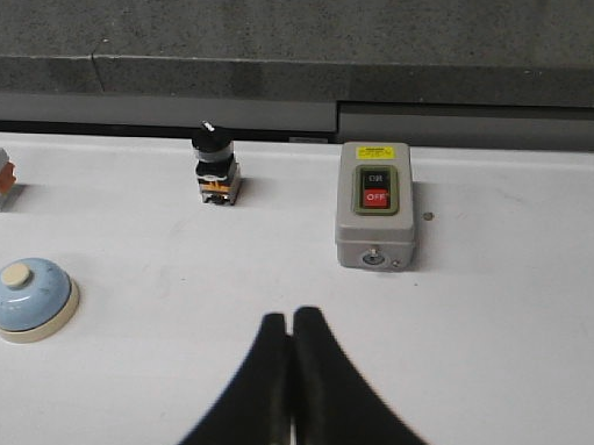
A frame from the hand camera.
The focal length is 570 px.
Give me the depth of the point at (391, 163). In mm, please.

The camera is 464 mm from the point at (391, 163).

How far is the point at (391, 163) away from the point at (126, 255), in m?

They're about 0.231 m apart.

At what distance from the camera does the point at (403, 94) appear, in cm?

It's 50.6 cm away.

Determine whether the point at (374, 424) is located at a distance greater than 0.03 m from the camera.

Yes.

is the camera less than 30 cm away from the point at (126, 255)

No.

